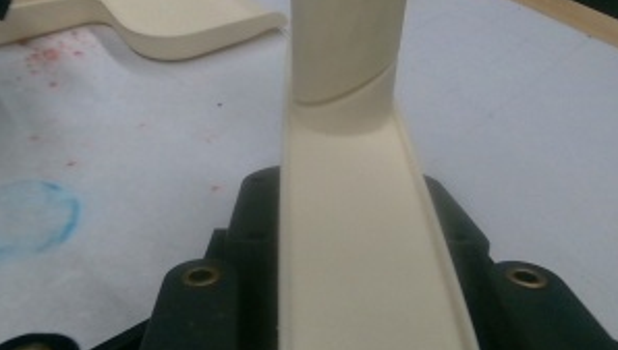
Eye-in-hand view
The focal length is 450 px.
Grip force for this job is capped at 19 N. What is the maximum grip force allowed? 19 N
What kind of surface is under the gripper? A pale, stained flat surface
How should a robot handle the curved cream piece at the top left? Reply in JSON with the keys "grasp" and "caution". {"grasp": "close gently on its raised edge", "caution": "avoid squeezing hard or dragging it across the surface"}
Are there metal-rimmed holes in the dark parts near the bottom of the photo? Yes, there are metal-rimmed holes in the dark parts.
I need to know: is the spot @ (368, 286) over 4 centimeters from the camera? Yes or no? yes
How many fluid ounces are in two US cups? 16 fluid ounces
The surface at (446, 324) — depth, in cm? 6.9
